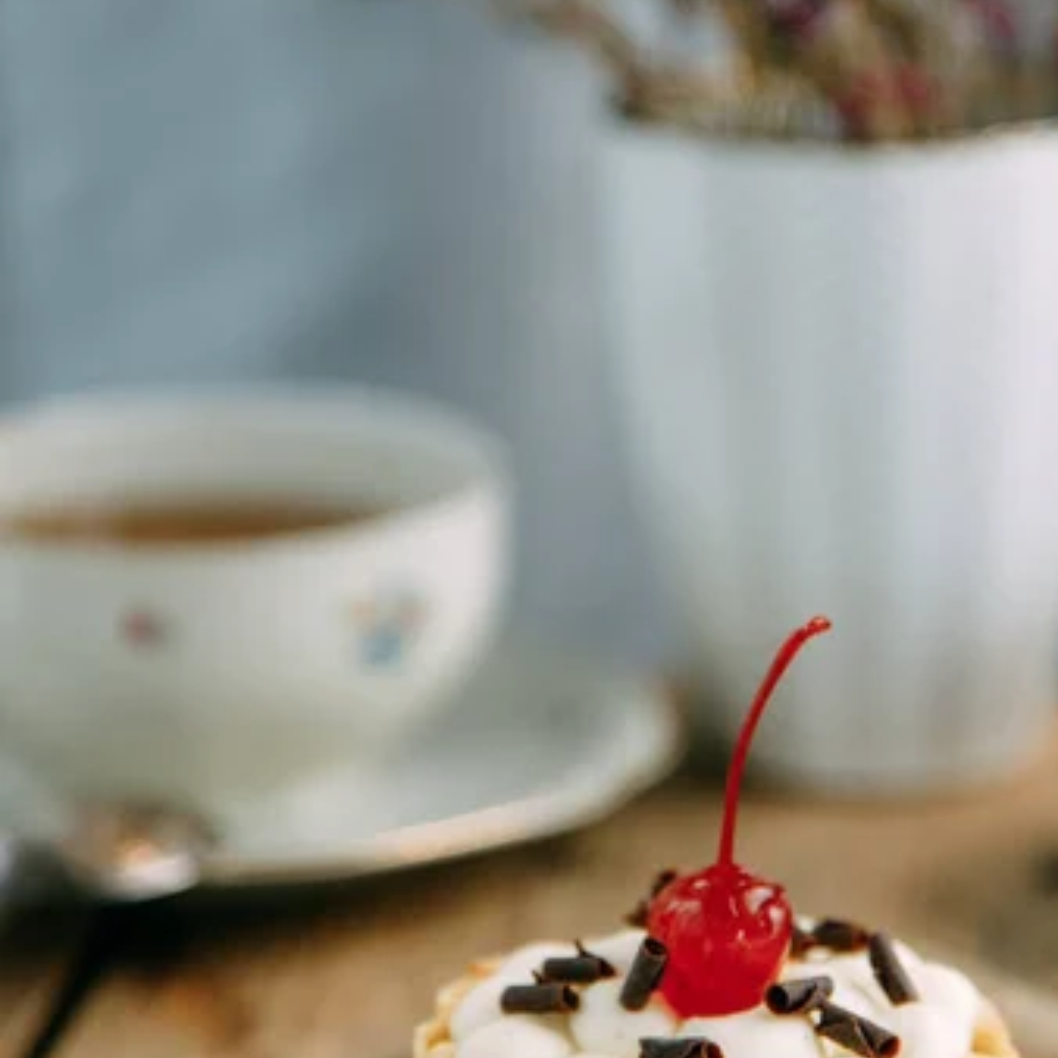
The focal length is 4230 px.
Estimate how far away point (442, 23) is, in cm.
90.0
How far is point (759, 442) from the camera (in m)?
0.780
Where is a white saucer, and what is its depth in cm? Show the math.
Pixel: (467, 774)
Opposite edges: (205, 881), (668, 699)
Apparent span = sqrt((668 - 205)^2 + (881 - 699)^2) = 497 px
True span ≈ 9.2 cm
Distance from the camera = focal length * true span / apparent span = 4230 * 9.2 / 497 = 78.3 cm
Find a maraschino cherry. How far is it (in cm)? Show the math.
Pixel: (727, 896)
Opposite edges: (702, 1012), (815, 618)
Apparent span = sqrt((815 - 702)^2 + (1012 - 618)^2) = 410 px
True span ≈ 5.3 cm
Distance from the camera = focal length * true span / apparent span = 4230 * 5.3 / 410 = 54.7 cm
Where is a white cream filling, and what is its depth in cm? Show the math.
Pixel: (749, 1050)
Opposite edges: (455, 1050), (968, 1050)
Apparent span = 968 - 455 = 513 px
True span ≈ 6.7 cm
Distance from the camera = focal length * true span / apparent span = 4230 * 6.7 / 513 = 55.2 cm
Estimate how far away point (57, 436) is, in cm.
78.8
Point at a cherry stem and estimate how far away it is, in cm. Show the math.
Pixel: (752, 727)
Opposite edges: (718, 862), (815, 618)
Apparent span = sqrt((815 - 718)^2 + (862 - 618)^2) = 263 px
True span ≈ 3.4 cm
Distance from the camera = focal length * true span / apparent span = 4230 * 3.4 / 263 = 54.7 cm
